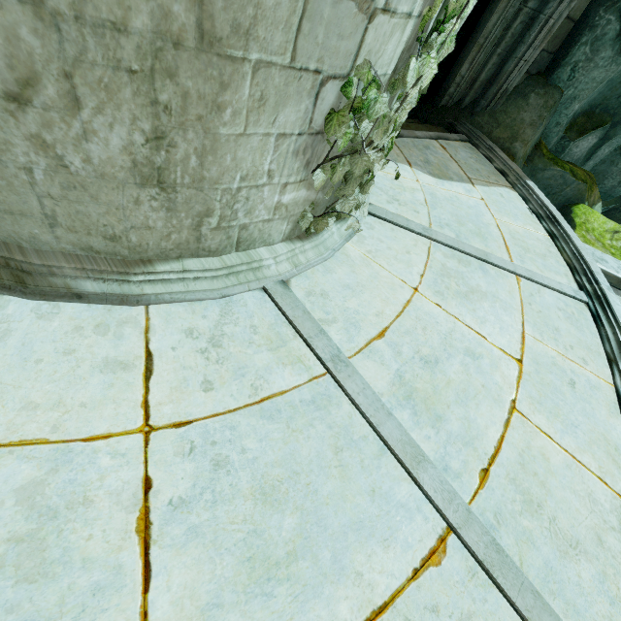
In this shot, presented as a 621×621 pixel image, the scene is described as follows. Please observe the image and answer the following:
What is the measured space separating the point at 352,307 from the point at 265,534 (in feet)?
6.67

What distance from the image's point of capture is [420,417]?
2.70 meters

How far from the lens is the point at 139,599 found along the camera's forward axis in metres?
1.58

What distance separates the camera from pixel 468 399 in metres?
2.98

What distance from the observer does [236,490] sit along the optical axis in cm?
197

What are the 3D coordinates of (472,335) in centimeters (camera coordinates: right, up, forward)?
(183, -28, 352)

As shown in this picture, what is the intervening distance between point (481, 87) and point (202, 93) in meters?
8.26

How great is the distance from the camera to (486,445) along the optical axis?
275 cm

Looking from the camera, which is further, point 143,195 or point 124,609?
point 143,195

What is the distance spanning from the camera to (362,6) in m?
1.73

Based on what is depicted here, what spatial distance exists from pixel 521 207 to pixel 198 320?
658 centimetres

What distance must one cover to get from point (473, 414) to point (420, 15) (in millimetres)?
3225

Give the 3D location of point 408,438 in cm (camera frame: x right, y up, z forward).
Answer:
(79, -103, 251)

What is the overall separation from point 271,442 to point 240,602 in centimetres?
83

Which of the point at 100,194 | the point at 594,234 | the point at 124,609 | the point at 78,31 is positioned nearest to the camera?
the point at 78,31

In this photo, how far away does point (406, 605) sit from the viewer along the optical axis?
1.91 metres

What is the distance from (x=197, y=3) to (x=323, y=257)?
2265 millimetres

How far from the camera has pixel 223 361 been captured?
7.95ft

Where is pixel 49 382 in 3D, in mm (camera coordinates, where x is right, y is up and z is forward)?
(-1668, -461, 1980)

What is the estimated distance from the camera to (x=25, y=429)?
181cm

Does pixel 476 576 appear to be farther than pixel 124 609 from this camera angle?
Yes

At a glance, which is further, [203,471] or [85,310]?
[85,310]

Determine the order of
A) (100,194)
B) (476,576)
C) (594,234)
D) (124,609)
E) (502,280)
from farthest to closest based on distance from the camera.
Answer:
(594,234)
(502,280)
(476,576)
(100,194)
(124,609)
